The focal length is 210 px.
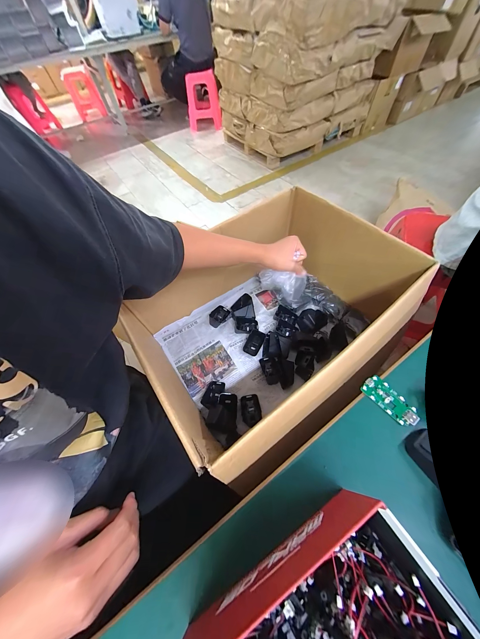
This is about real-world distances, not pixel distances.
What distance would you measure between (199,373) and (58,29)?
276.7 cm

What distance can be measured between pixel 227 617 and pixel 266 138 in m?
2.245

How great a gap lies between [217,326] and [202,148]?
2126 mm

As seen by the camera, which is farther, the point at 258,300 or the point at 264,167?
the point at 264,167

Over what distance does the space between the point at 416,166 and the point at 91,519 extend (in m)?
2.367

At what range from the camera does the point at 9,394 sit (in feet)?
0.522

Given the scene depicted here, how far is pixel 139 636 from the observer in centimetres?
18.4

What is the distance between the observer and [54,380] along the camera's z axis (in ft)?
0.698

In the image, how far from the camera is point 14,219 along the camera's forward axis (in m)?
0.145

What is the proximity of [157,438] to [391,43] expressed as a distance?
2477 millimetres

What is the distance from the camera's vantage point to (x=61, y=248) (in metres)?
0.177

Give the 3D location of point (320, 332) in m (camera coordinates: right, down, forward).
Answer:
(0.225, 0.037, 0.591)

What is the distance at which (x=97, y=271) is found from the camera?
21.2 cm

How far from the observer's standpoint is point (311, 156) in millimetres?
1928

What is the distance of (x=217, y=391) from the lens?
0.539 meters

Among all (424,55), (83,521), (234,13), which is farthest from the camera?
(424,55)

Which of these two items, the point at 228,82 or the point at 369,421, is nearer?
the point at 369,421

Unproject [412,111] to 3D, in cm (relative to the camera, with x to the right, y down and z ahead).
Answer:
(143.9, -173.6, 176.3)

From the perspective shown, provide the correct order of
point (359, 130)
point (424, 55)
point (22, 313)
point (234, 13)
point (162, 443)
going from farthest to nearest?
point (359, 130) > point (424, 55) > point (234, 13) > point (162, 443) > point (22, 313)

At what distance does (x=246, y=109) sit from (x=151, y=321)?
6.624 feet

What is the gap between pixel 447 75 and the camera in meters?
1.588

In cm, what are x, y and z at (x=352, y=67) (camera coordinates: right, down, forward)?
(73.0, -163.9, 137.1)

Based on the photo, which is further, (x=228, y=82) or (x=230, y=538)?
(x=228, y=82)
